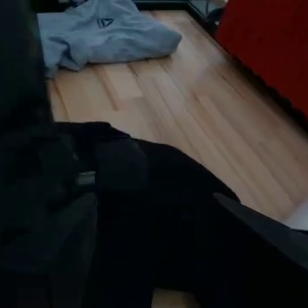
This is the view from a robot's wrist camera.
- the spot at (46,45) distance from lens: 42.6 cm.
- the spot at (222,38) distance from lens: 55.6 cm.
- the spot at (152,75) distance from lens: 51.3 cm.
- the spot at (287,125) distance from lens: 50.4 cm.
